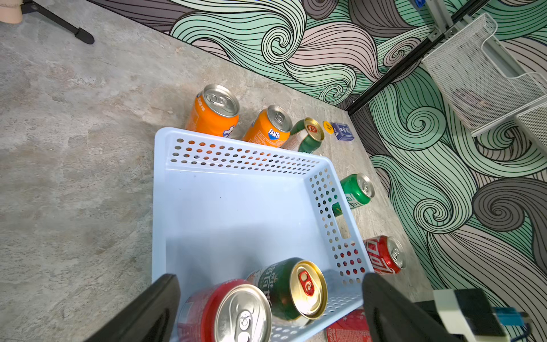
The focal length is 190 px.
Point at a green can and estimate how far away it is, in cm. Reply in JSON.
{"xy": [304, 140], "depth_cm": 37.0}
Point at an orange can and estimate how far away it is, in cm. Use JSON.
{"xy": [213, 119], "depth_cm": 26.0}
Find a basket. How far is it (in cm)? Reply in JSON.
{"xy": [246, 198], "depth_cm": 35.1}
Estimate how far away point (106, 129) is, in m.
0.28
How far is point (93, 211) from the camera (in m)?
0.23
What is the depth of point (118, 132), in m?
0.28
